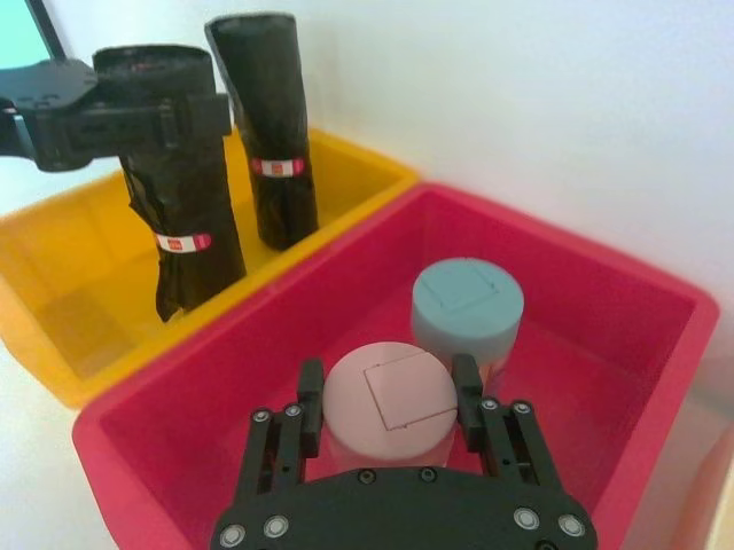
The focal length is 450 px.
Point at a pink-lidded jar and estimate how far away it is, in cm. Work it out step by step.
Position in the image: (390, 397)
Opposite edges: (323, 404), (456, 401)
Apparent size = sqrt((456 - 323)**2 + (404 - 401)**2) = 133 px
True size ~ 4.5 cm
Depth = focal length * true size / apparent size = 450 * 4.5 / 133 = 15.2 cm
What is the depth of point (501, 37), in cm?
25.0
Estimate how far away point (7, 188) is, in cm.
43.7
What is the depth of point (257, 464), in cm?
12.2
